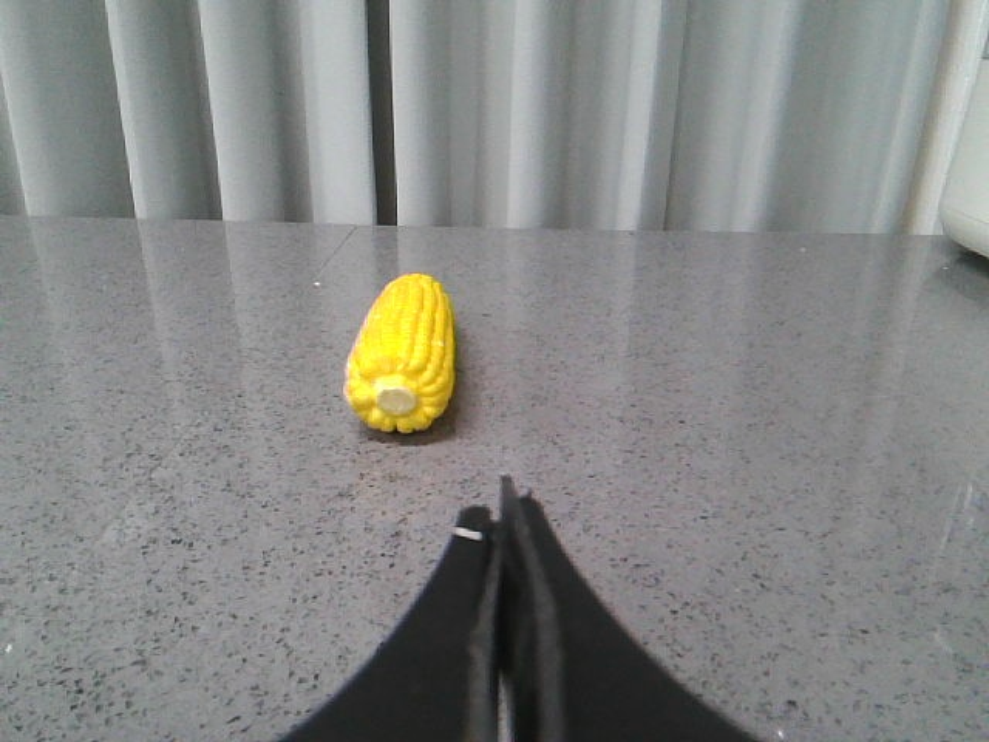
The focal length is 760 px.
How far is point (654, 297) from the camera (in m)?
0.560
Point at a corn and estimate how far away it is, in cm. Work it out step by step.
Position in the image: (399, 364)
Opposite edges: (351, 353), (453, 353)
Apparent size = 453 - 351 = 102 px
Physical size ≈ 4.9 cm
Distance = focal length · physical size / apparent size = 760 · 4.9 / 102 = 36.5 cm
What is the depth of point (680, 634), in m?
0.240
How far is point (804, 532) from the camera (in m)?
0.292
